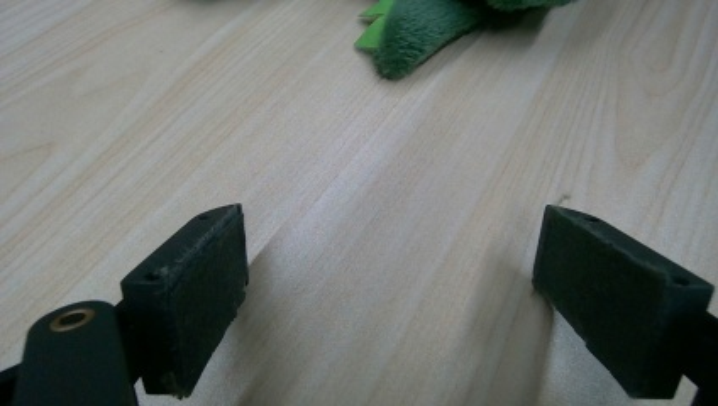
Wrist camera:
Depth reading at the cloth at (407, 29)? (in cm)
13.2
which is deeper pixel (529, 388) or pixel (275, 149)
pixel (275, 149)
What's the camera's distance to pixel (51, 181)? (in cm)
11.8
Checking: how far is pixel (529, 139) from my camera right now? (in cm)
12.7
